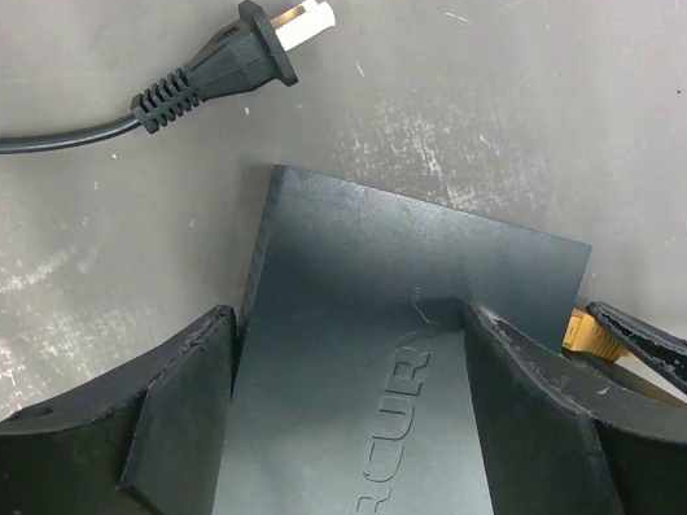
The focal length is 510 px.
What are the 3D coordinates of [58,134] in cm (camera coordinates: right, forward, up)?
(-7.8, 13.8, 3.4)

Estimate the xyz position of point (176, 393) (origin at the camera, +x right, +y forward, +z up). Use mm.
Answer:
(-31, 96, -26)

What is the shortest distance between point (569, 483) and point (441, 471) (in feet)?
0.326

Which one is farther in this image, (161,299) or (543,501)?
(161,299)

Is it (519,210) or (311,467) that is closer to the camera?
(311,467)

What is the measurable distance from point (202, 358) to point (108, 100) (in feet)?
0.262

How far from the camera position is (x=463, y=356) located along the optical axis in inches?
6.15

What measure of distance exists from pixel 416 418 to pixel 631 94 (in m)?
0.138

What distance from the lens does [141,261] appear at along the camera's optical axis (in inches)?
5.94

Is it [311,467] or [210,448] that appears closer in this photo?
[210,448]

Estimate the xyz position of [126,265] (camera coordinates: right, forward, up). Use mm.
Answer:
(-64, 150, -2)

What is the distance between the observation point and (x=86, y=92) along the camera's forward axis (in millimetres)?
139

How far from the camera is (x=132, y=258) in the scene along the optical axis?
0.150 meters

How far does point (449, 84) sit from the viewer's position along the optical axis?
0.163m

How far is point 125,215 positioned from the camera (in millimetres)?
147

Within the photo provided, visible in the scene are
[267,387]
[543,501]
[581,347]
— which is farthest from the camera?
[581,347]

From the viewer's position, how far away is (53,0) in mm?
133

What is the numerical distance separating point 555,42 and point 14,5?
16.2 cm

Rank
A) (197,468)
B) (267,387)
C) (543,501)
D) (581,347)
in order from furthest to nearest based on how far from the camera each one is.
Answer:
(581,347)
(267,387)
(197,468)
(543,501)

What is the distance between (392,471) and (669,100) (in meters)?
0.166

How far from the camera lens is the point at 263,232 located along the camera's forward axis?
5.52 inches

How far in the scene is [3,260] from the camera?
0.142 meters

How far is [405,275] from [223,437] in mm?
64
